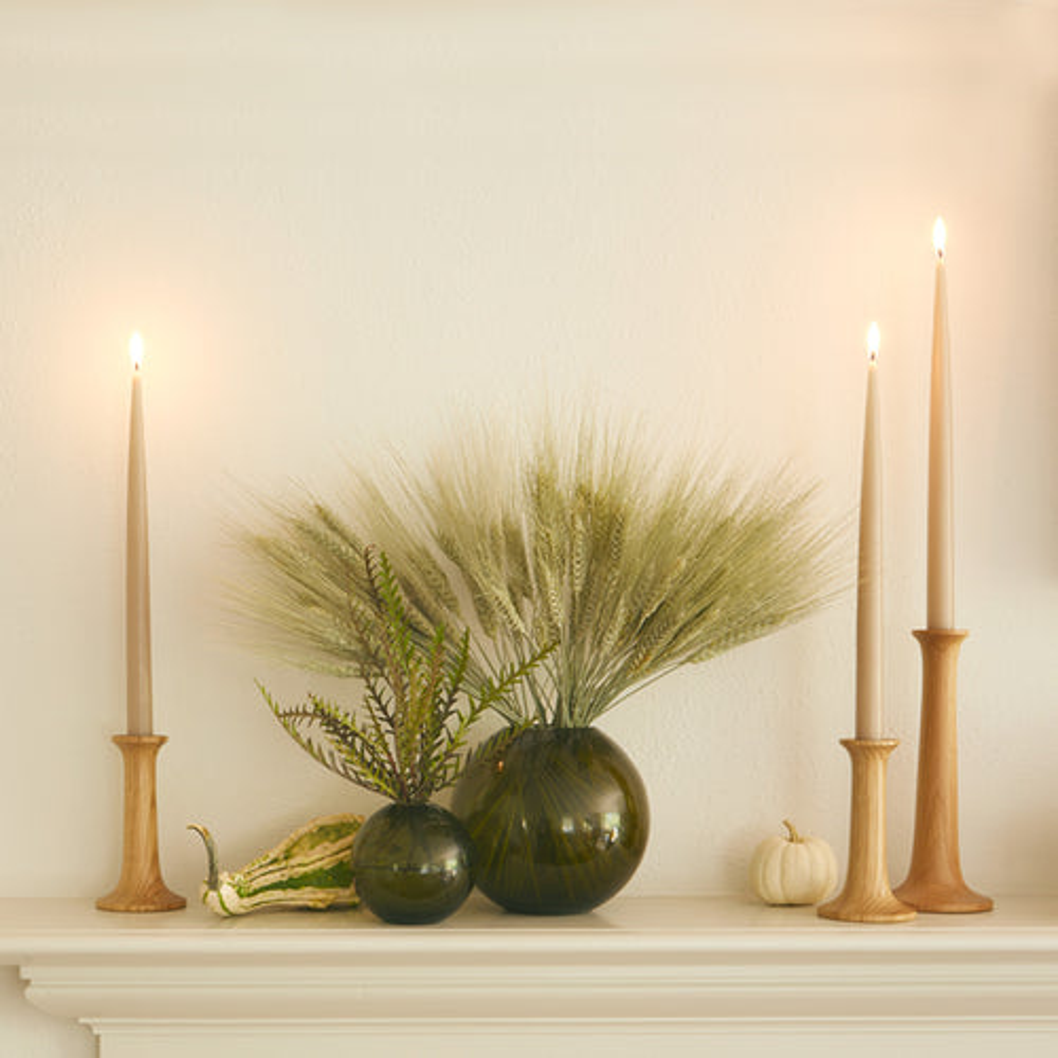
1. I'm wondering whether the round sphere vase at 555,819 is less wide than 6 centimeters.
no
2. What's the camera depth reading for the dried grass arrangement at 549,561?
154 centimeters
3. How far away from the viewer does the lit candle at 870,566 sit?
158 centimeters
